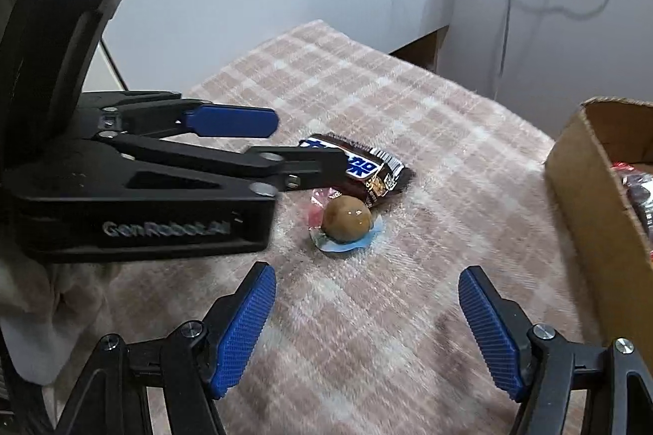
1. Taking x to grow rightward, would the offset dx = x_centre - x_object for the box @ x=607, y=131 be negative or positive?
Negative.
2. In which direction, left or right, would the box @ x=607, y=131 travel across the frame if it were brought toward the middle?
Left.
